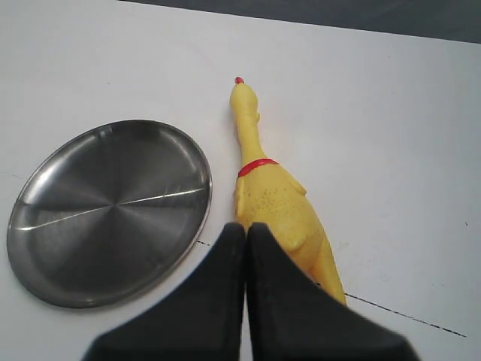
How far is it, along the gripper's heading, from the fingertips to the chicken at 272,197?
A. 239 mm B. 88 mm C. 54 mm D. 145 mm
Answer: A
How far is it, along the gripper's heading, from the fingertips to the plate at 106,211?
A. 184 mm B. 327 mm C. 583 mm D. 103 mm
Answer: B
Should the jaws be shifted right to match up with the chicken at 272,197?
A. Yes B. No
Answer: A
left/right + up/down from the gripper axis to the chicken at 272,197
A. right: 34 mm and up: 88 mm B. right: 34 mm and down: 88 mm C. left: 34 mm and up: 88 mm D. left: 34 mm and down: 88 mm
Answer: B
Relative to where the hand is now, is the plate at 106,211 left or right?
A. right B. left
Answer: B
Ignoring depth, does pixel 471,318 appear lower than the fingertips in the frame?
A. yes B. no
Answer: A
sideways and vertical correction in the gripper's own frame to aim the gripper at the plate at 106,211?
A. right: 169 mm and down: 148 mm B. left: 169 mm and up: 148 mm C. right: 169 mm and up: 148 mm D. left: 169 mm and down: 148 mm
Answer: D
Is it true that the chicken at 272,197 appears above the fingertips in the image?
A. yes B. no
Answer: A
